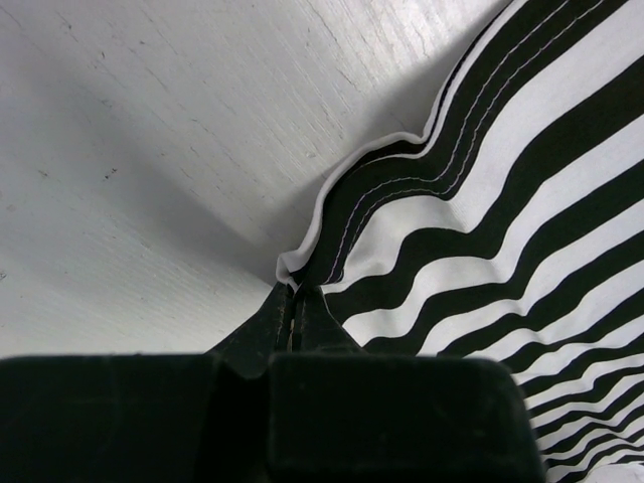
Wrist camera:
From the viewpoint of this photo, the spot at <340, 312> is 0.161 metres away.
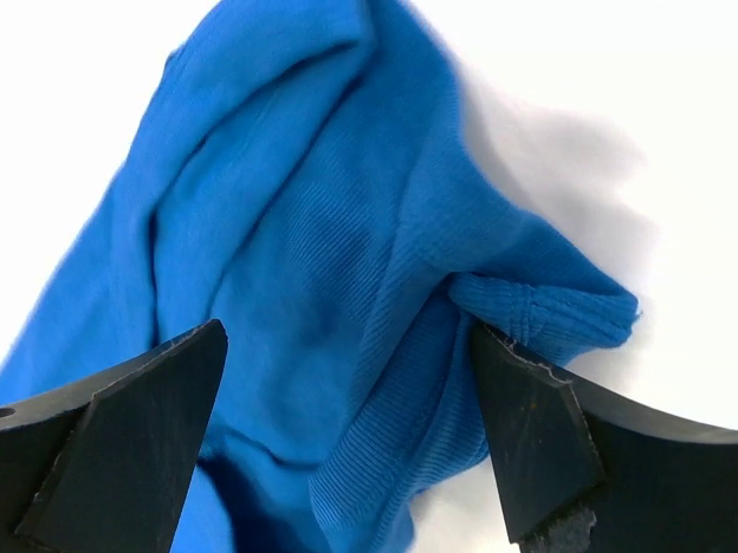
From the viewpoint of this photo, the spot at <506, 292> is 0.136 metres away.
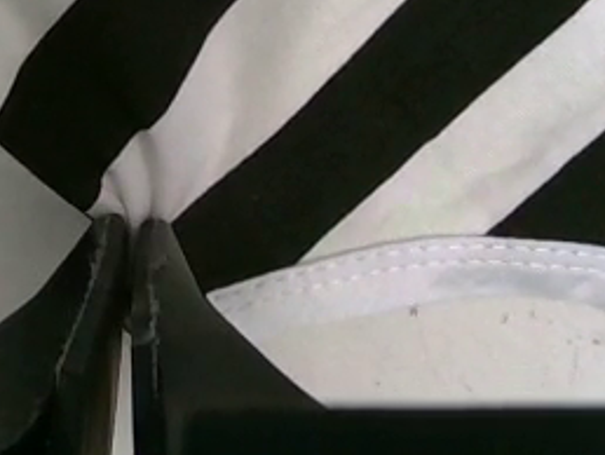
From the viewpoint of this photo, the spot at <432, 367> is 0.172 metres away.
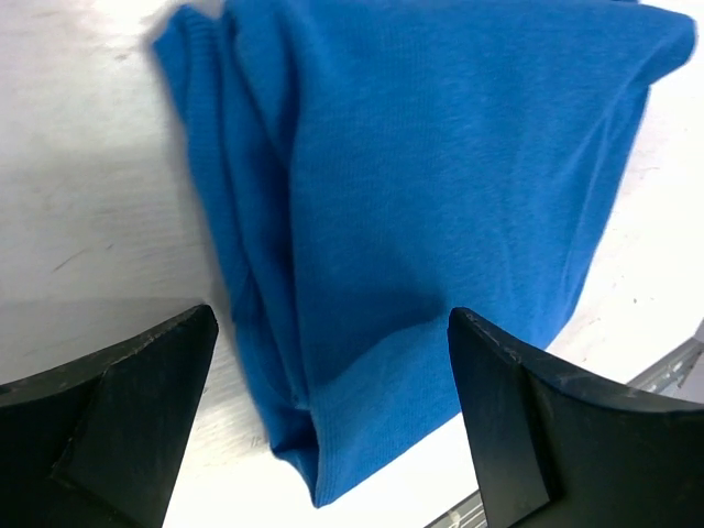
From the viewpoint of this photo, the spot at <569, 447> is 0.068 metres away.
